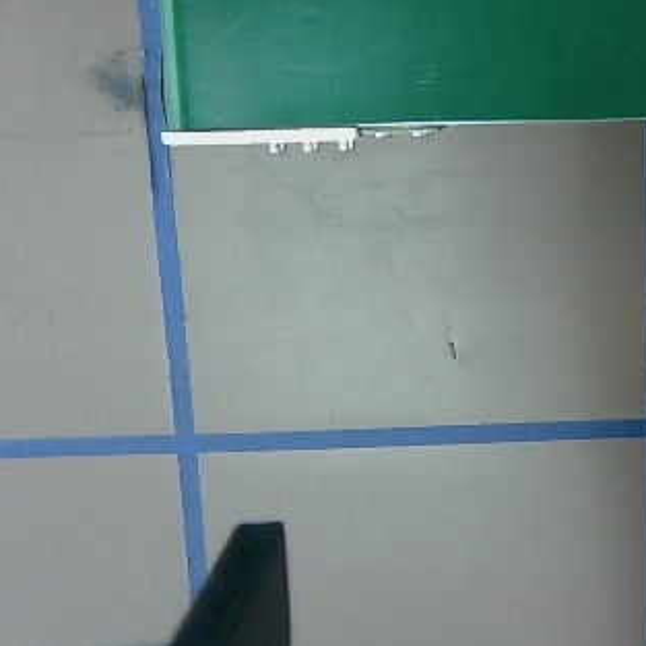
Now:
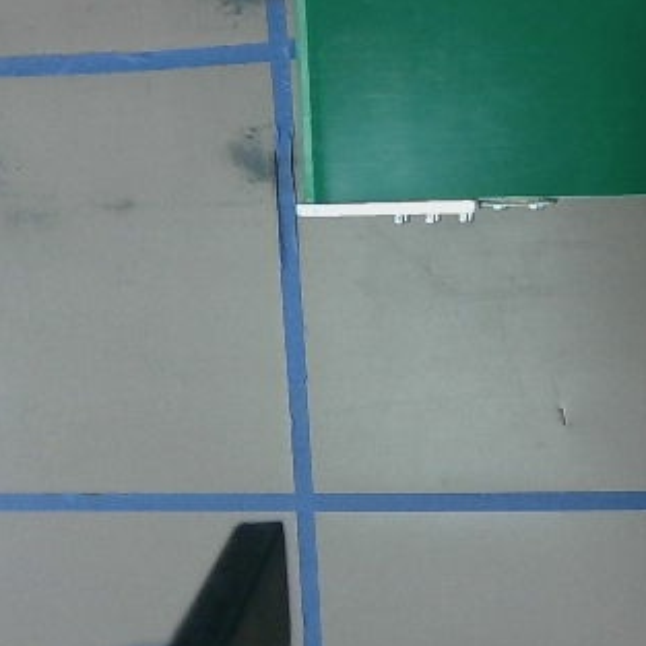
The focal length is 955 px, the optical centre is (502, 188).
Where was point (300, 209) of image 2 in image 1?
[166, 137]
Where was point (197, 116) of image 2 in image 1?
[55, 38]
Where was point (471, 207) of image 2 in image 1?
[351, 134]
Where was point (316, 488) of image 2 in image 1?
[199, 428]
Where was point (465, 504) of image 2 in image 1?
[354, 441]
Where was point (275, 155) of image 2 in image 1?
[143, 81]
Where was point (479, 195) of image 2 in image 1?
[359, 121]
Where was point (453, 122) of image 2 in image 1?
[329, 43]
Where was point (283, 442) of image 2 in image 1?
[161, 383]
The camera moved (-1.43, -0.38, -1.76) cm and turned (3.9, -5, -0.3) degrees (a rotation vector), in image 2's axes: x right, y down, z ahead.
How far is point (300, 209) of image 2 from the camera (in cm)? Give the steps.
Match in image 1: (166, 137)
Lens distortion: small
Corrected for the turn = (166, 137) rotated by (-3.9, 5, 0.3) degrees = (258, 201)
Parallax in x = 258 - 300 = -42 px
Pixels from centre = 258 - 502 = -244 px
Depth = (focal length · move right - pixels from centre · move ahead) / parallax = (955 · (-1.43) - (-244) · (-1.76)) / (-42) = (-1365.65 - 429.44) / (-42) = -1795.09 / (-42) = 42.7 cm
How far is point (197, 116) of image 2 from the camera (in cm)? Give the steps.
Match in image 1: (55, 38)
Lens distortion: small
Corrected for the turn = (55, 38) rotated by (-3.9, 5, 0.3) degrees = (157, 106)
Parallax in x = 157 - 197 = -40 px
Pixels from centre = 157 - 502 = -345 px
Depth = (focal length · move right - pixels from centre · move ahead) / parallax = (955 · (-1.43) - (-345) · (-1.76)) / (-40) = (-1365.65 - 607.2) / (-40) = -1972.85 / (-40) = 49.3 cm
